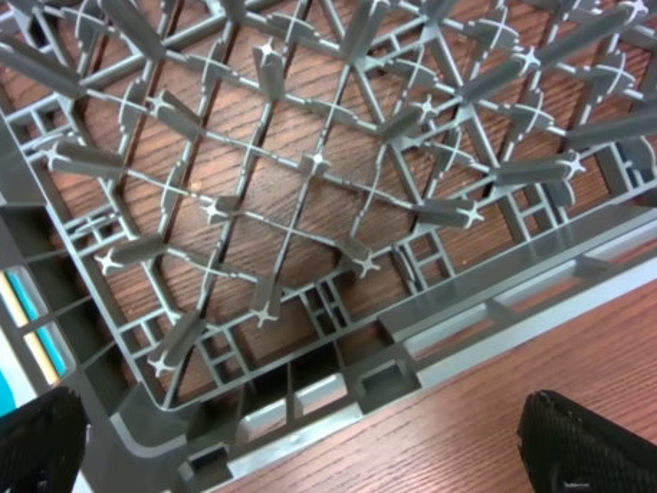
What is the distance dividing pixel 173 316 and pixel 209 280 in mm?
31

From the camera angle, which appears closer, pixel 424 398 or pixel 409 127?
pixel 409 127

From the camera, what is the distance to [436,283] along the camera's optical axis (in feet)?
0.986

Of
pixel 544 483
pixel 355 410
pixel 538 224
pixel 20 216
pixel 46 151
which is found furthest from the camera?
pixel 538 224

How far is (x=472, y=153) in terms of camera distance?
293 mm

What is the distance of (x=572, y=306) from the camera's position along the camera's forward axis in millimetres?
216

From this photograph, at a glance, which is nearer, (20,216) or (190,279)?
(20,216)

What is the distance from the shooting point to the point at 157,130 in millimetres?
277

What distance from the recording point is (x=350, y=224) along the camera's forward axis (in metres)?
0.295

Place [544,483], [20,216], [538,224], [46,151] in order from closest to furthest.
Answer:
[544,483] < [20,216] < [46,151] < [538,224]

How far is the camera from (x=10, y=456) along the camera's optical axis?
69 millimetres

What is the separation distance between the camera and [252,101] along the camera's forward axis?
0.921 ft

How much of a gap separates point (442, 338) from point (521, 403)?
5.37 inches

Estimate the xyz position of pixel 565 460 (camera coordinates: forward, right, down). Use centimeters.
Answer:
(8.3, 4.1, 3.7)

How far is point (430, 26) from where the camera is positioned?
279 millimetres

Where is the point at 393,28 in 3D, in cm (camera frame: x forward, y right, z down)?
(28.0, 3.8, -13.1)

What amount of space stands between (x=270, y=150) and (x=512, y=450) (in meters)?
0.263

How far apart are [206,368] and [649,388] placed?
0.303m

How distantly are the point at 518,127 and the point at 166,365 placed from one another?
0.790ft

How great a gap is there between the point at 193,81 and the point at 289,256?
122mm

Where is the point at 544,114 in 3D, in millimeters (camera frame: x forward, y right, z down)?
(272, 123, -75)

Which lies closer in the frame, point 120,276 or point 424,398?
point 120,276

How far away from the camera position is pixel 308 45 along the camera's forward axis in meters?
0.275
